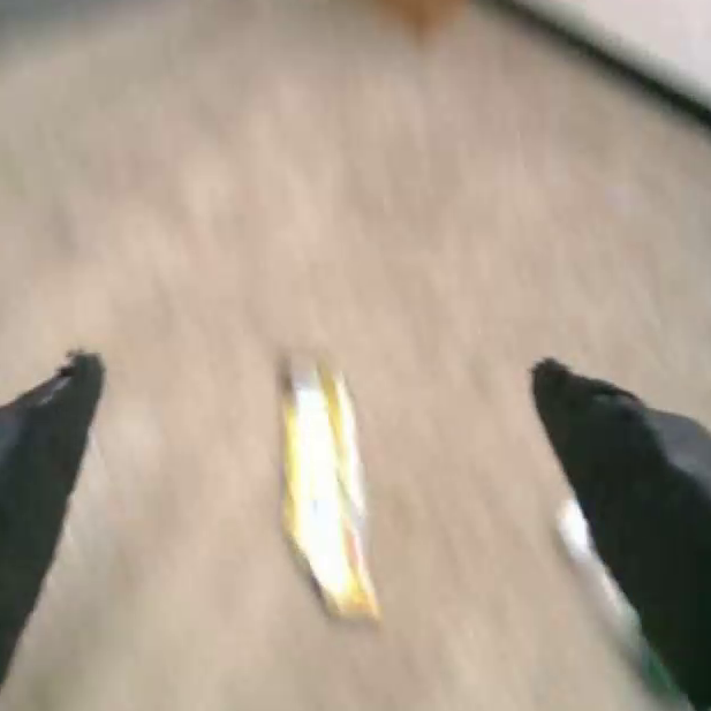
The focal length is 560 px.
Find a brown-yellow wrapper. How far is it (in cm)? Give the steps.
Position in the image: (325, 484)
Edges: (283, 495), (364, 485)
Size in pixels = sqrt((364 - 283)^2 + (495 - 485)^2) = 82 px
Physical size: about 8.3 cm
Depth = focal length * physical size / size in pixels = 560 * 8.3 / 82 = 56.7 cm
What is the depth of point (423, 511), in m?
0.563
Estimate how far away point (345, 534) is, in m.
0.524
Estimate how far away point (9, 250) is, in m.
0.616
